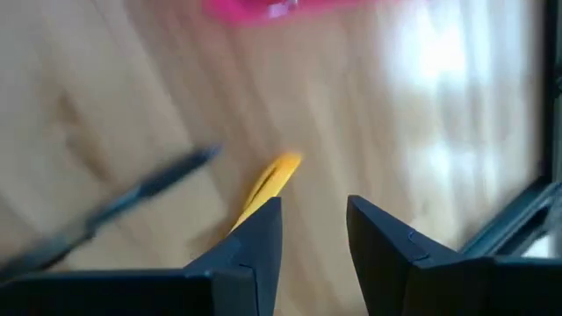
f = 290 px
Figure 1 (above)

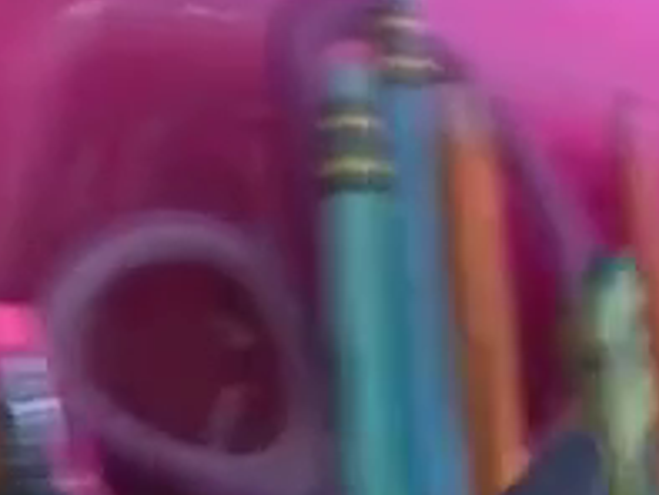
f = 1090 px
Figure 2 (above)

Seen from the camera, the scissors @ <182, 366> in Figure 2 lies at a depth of 15.1 centimeters.
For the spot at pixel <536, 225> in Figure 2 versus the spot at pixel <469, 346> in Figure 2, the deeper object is the spot at pixel <536, 225> in Figure 2.
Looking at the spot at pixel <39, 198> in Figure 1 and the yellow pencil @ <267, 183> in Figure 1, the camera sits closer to the spot at pixel <39, 198> in Figure 1.
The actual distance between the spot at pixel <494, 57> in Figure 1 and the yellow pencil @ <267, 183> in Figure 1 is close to 28.5 centimeters.
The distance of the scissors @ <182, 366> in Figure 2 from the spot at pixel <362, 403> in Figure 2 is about 3.2 centimeters.
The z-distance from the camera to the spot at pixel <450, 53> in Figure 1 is 26.5 centimeters.
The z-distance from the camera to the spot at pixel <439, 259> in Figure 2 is 14.0 centimeters.
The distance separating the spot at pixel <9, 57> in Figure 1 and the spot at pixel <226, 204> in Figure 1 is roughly 12.9 centimeters.
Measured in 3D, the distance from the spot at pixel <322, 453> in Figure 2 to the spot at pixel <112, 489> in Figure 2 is 2.6 centimeters.
